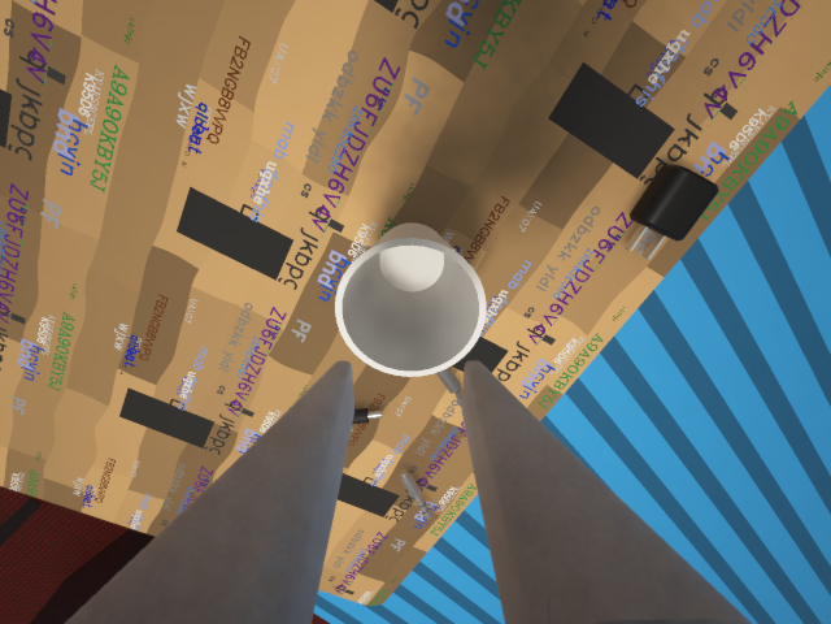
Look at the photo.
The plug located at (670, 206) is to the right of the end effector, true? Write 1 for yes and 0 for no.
1
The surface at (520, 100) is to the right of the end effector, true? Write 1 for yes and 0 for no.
1
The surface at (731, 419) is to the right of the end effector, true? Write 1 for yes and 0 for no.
1
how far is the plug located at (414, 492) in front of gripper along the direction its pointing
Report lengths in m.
0.144 m
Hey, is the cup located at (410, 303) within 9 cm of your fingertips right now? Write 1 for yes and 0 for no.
0
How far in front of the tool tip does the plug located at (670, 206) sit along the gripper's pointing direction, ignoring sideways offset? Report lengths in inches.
5.1 in
